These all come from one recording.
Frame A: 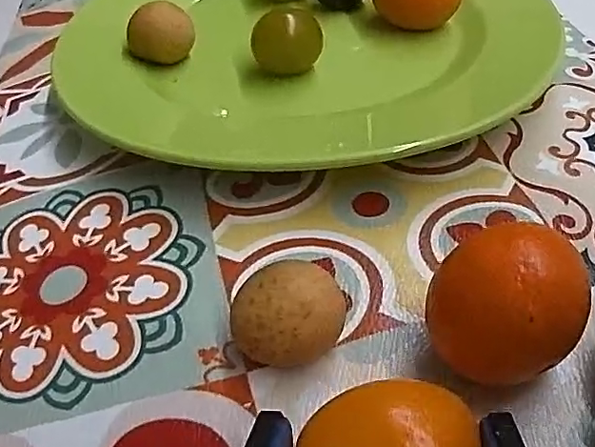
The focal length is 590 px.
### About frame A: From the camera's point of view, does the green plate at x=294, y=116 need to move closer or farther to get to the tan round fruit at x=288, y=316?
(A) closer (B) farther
A

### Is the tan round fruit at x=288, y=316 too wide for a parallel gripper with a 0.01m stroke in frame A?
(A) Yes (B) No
A

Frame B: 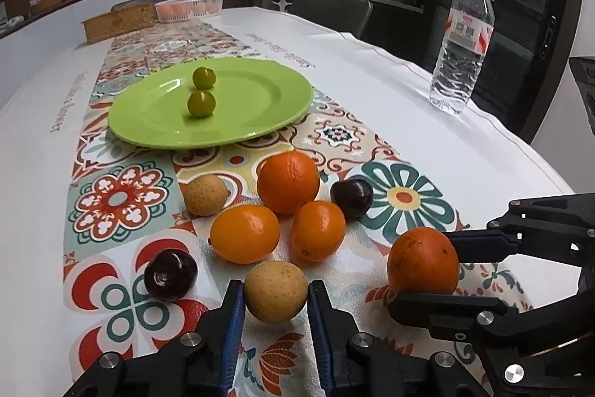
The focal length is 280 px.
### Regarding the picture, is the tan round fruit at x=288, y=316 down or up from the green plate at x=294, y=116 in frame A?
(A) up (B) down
B

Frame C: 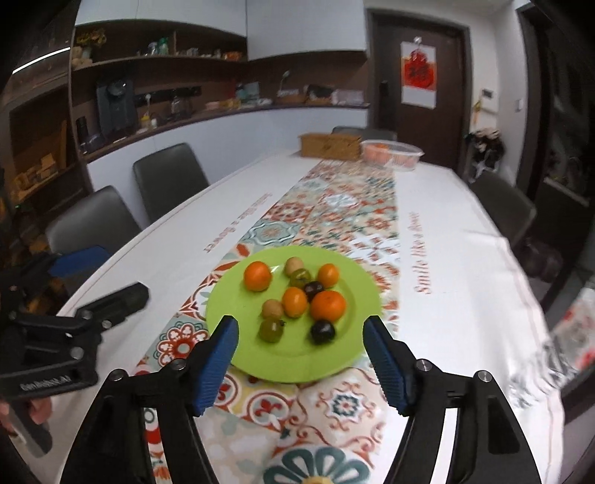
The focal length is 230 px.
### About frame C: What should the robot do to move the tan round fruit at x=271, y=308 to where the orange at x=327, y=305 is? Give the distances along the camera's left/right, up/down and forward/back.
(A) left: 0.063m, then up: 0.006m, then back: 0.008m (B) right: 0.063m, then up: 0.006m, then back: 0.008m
B

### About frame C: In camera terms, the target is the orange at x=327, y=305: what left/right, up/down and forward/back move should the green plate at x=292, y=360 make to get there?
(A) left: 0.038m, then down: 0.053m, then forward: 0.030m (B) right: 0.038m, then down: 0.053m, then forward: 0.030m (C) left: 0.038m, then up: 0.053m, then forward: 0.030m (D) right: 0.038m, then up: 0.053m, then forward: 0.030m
D

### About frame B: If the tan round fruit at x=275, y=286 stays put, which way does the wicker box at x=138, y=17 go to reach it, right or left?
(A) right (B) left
A

